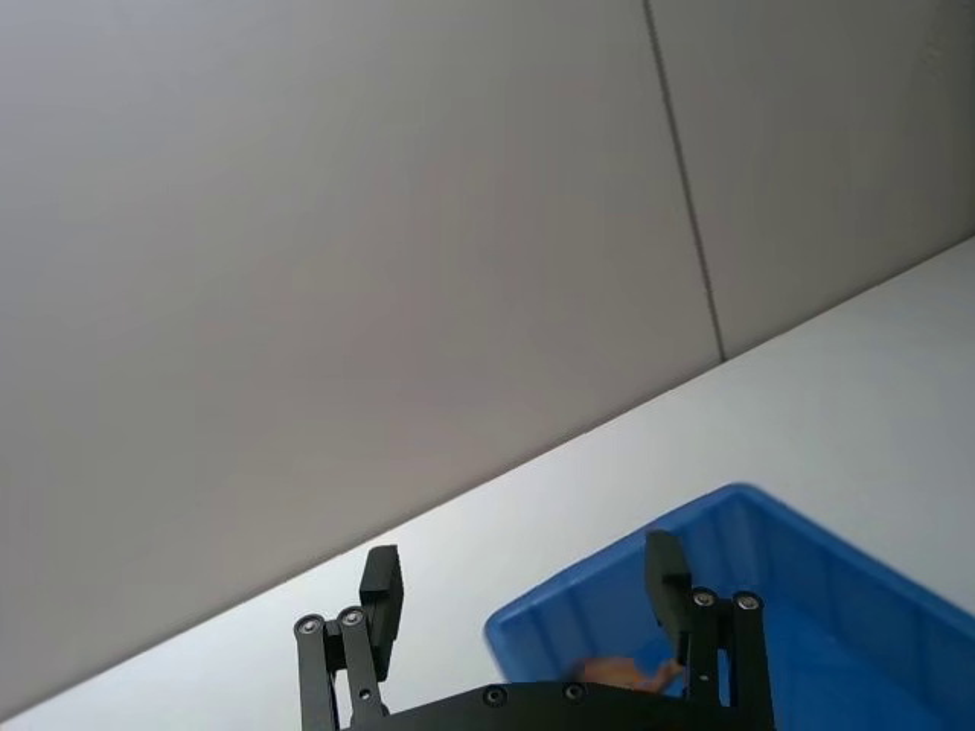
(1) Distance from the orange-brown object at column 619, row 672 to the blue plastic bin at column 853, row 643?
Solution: ~4.8 inches
